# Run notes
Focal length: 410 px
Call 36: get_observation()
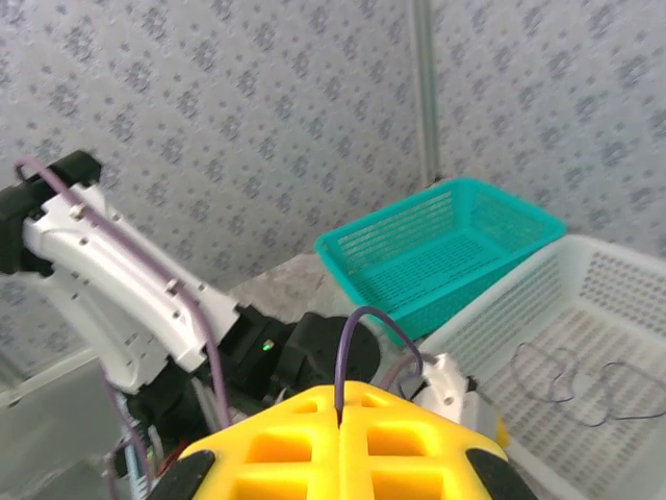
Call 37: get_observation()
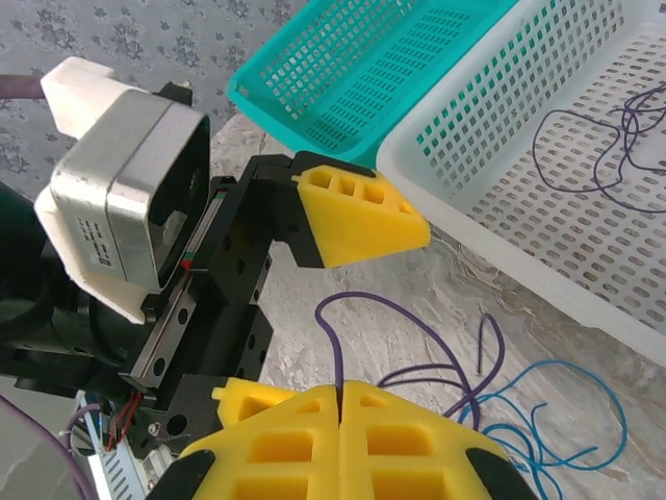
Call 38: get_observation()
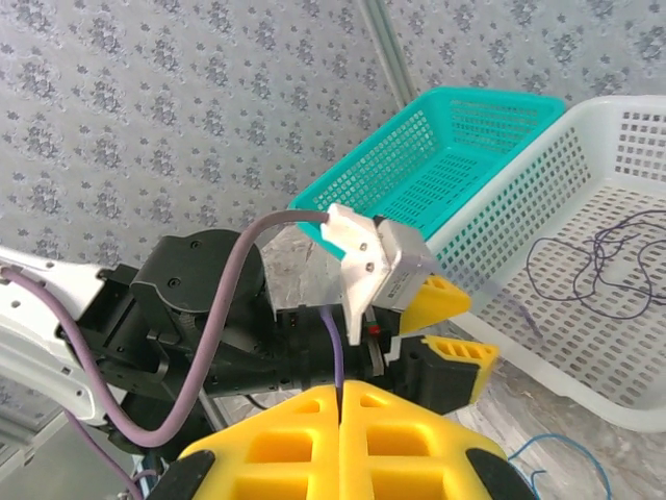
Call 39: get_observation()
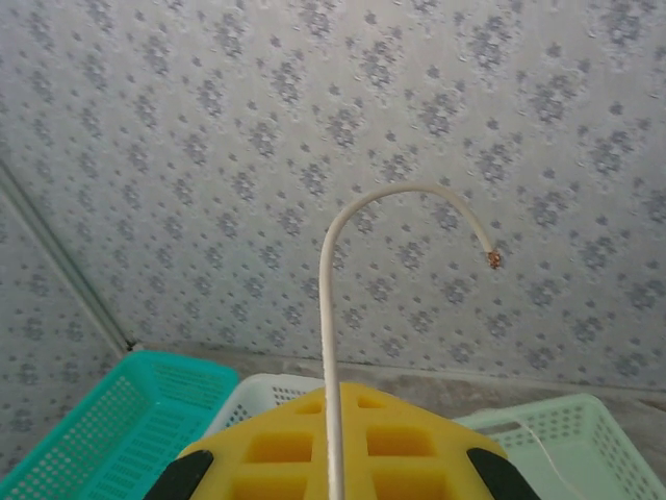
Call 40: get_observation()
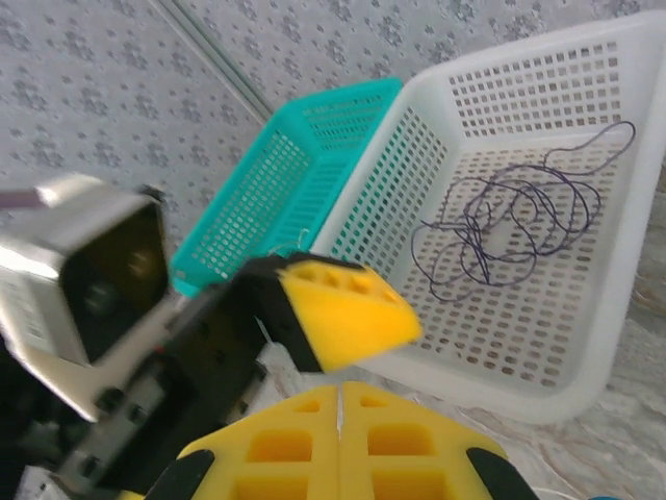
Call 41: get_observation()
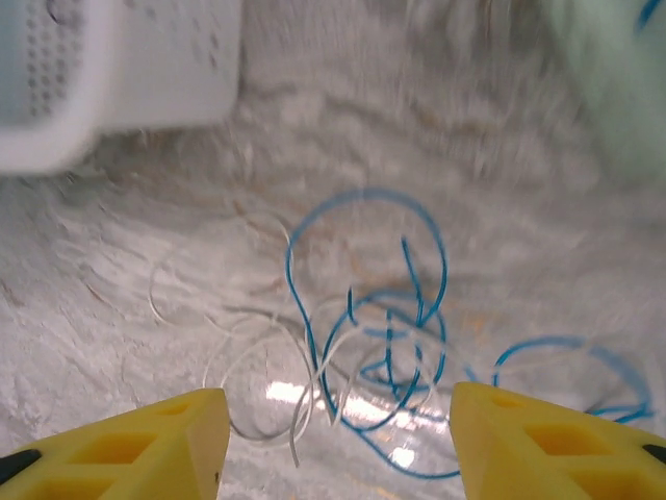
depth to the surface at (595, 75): 146 mm.
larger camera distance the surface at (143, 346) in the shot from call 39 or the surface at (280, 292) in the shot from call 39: The surface at (143, 346) in the shot from call 39.
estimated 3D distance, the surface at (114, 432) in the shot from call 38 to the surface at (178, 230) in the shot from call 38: 402 mm.
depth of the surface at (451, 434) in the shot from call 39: 68 mm.
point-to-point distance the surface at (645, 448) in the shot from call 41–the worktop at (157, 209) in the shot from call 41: 242 mm.
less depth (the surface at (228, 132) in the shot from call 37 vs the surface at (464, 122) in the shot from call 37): The surface at (464, 122) in the shot from call 37.
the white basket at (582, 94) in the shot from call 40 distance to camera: 398 mm.
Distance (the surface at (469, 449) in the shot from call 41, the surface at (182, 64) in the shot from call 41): 157 mm.
